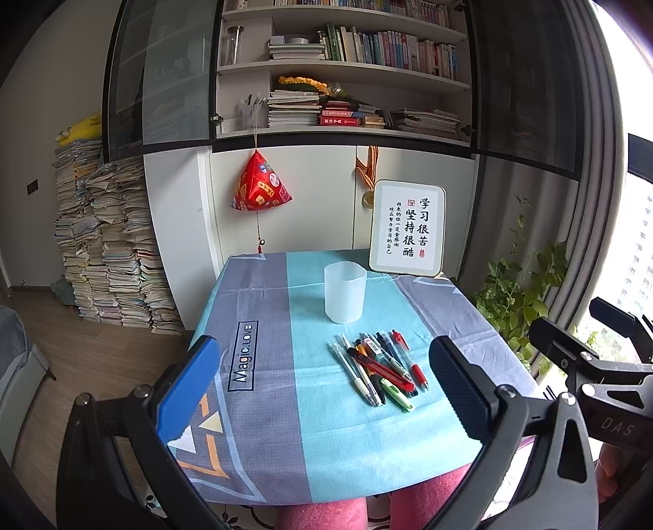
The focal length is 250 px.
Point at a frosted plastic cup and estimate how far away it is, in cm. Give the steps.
Location: (345, 304)
Edges: (345, 261), (345, 323)
Apparent size = 323 - 261 = 62 px
True size ≈ 11.7 cm
Depth = focal length × true size / apparent size = 250 × 11.7 / 62 = 47.2 cm
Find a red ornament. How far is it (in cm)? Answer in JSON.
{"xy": [261, 190], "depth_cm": 71.2}
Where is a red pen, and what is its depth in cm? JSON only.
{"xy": [418, 374], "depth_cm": 34.1}
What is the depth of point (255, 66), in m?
0.655
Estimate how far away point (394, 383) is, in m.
0.325
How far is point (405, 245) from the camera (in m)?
0.620
